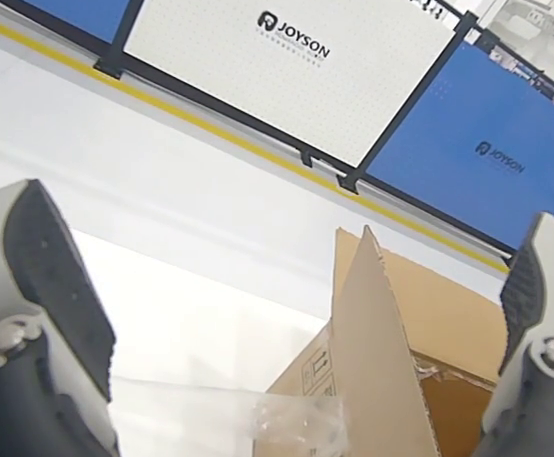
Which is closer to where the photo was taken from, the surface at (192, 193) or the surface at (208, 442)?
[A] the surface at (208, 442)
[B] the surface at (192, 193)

A

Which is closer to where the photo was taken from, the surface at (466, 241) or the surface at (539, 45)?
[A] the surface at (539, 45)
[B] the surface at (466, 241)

B

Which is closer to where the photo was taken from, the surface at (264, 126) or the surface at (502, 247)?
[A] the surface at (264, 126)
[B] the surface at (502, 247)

A

